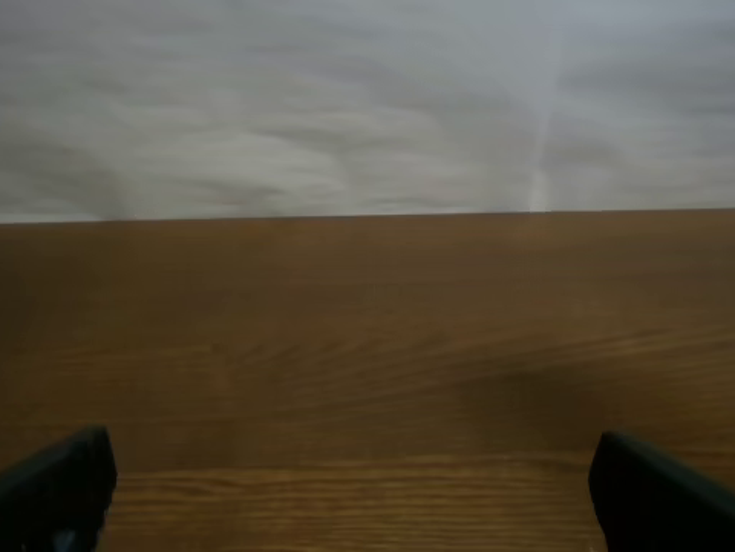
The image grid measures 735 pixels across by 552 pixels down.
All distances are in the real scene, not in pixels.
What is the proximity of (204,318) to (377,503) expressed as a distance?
24.0 cm

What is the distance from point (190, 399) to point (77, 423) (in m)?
0.08

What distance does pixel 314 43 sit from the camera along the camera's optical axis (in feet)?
1.79

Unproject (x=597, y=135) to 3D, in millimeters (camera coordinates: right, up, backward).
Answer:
(284, 173, -623)

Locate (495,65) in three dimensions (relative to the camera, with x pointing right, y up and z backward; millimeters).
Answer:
(145, 240, -572)

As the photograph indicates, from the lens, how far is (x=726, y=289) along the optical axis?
50.2 centimetres

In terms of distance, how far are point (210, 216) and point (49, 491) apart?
0.59 metres

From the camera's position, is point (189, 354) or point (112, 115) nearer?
point (189, 354)

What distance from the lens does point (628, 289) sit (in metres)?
0.50

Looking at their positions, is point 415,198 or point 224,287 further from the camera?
point 415,198

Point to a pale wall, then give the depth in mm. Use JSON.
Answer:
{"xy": [357, 92], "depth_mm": 575}

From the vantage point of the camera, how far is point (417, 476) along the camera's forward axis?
0.30 m

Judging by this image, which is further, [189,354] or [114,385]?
[189,354]

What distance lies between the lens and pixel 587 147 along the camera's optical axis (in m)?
0.63

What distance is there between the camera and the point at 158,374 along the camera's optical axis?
37.6 centimetres

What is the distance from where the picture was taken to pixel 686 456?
319 millimetres

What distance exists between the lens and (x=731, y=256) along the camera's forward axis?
56.3 centimetres

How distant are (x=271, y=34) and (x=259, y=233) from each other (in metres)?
0.22
